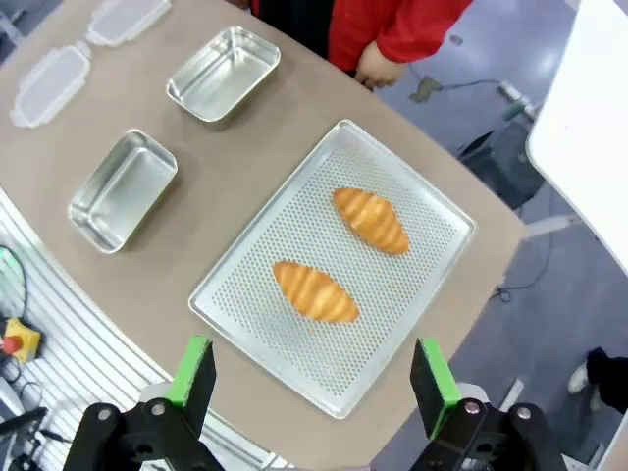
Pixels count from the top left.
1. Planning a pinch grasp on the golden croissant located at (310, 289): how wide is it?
6.6 centimetres
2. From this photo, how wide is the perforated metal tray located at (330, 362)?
41.0 centimetres
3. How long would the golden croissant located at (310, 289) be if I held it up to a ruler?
12.4 centimetres
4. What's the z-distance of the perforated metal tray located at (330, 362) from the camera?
53.7 centimetres
